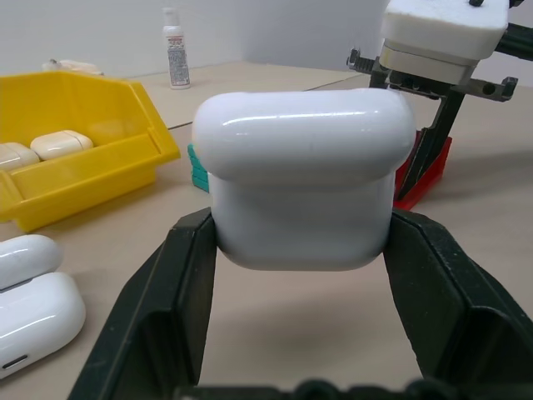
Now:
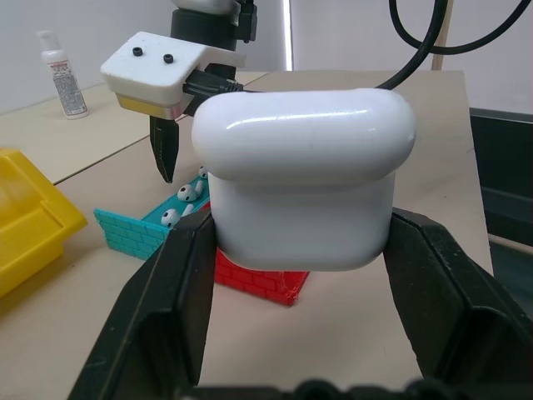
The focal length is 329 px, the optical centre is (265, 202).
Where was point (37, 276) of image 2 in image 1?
[129, 194]
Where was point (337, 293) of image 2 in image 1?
hidden
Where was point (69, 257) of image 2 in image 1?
[158, 185]
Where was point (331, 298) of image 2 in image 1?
hidden
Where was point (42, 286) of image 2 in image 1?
[132, 201]
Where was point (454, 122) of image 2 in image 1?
out of view
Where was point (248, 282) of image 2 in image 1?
hidden
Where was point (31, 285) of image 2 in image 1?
[124, 199]
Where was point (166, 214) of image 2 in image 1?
hidden
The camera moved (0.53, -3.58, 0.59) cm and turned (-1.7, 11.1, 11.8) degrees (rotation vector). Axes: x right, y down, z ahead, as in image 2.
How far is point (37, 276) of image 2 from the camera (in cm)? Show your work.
In image 1: (129, 194)
Lens distortion: small
Corrected for the turn = (129, 194) rotated by (1.7, -11.1, -11.8) degrees = (48, 221)
Shift in y = 221 - 276 = -55 px
Pixels from centre = 221 - 202 = 19 px
Depth = (focal length * move down - pixels from centre * move ahead) / shift = (329 * (-3.58) - 19 * 0.59) / (-55) = (-1177.82 - 11.21) / (-55) = -1189.03 / (-55) = 21.6 cm
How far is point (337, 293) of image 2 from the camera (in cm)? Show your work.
In image 1: hidden, so can't triangulate
Depth ≈ 17.5 cm
